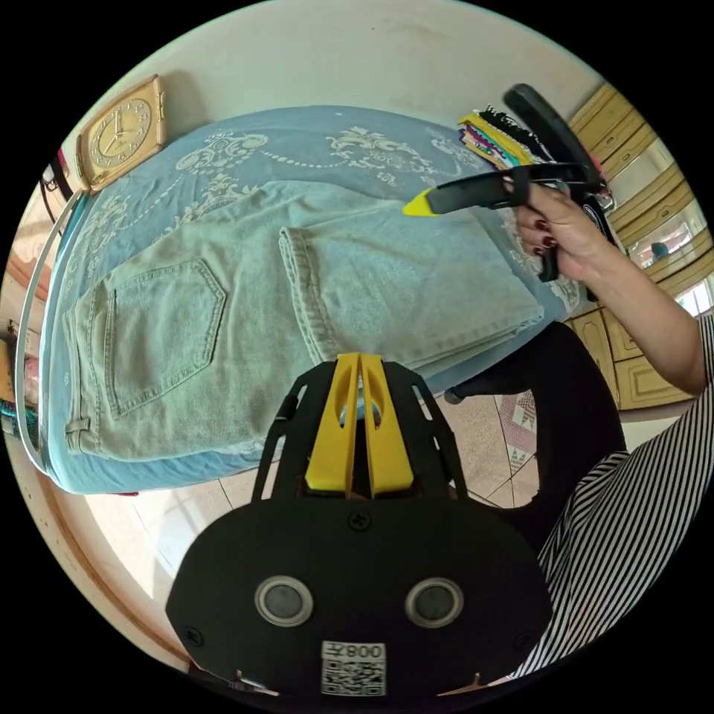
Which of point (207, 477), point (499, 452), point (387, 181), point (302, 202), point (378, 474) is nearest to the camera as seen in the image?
point (378, 474)

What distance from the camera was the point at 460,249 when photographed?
0.318 metres

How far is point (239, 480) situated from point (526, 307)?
1066 millimetres

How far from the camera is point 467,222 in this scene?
0.320m

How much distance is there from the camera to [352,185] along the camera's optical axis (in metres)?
0.340

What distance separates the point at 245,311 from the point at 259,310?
1.9 cm

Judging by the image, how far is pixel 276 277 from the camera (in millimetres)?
252

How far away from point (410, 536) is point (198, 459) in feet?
0.914

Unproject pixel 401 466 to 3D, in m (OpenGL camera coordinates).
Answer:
(0.014, -0.036, -0.066)

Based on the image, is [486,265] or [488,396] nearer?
[486,265]

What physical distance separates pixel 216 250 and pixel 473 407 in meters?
1.144

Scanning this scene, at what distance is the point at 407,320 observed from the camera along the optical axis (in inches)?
10.64

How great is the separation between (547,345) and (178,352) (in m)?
0.720

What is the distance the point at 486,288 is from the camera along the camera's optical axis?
1.013 ft

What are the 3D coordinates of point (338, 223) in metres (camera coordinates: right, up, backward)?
(-0.034, 0.221, -0.287)

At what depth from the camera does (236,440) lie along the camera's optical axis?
196 millimetres

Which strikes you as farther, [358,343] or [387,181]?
[387,181]

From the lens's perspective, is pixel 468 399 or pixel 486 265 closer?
pixel 486 265

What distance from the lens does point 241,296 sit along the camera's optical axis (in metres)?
0.236

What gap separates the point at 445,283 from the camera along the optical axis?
29.7 cm

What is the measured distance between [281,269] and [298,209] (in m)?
0.122

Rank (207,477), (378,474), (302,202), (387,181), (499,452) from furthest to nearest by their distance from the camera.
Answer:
(499,452) > (387,181) > (302,202) > (207,477) > (378,474)

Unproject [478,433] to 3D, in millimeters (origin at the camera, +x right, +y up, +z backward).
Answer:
(615, -368, -944)
